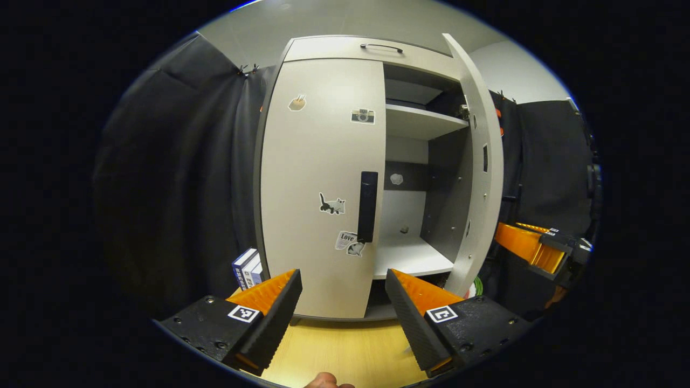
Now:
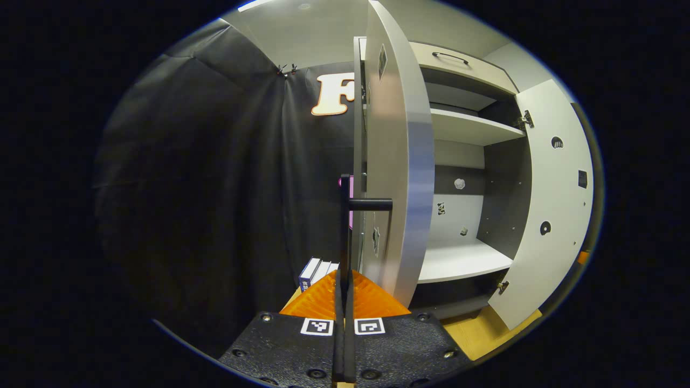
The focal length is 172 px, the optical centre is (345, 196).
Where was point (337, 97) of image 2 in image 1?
hidden
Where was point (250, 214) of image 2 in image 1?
[200, 207]
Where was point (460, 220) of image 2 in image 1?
[402, 217]
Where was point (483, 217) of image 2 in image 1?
[425, 215]
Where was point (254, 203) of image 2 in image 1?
[203, 197]
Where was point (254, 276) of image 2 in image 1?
[205, 266]
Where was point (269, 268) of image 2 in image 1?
[219, 258]
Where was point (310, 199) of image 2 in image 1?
hidden
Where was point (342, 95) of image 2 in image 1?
hidden
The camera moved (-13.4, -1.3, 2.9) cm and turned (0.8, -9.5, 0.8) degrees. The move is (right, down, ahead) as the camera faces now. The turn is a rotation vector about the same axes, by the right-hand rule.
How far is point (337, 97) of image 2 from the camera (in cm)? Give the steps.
In image 1: hidden, so can't triangulate
Estimated depth ≈ 66.5 cm
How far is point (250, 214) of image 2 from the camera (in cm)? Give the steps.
In image 1: (200, 207)
Lens distortion: too large to triangulate
Estimated depth ≈ 55.3 cm
